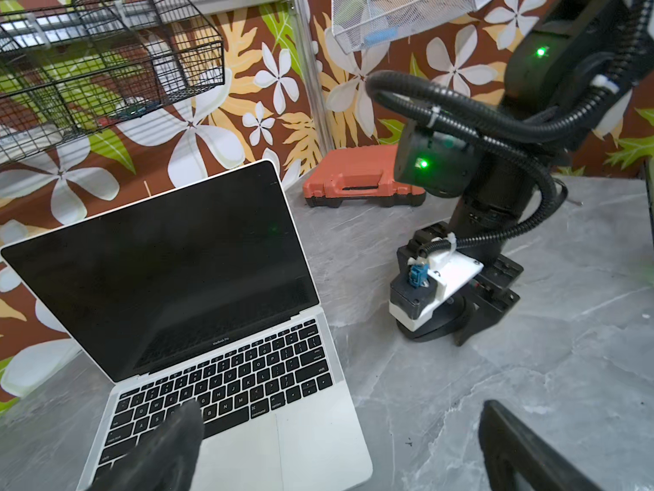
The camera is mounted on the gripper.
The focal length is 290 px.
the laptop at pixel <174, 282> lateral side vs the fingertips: left
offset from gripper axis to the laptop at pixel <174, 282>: left 8 inches, then down 4 inches
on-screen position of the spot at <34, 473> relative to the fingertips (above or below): below
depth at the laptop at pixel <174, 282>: 14 inches
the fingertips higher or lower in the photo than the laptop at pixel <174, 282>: lower
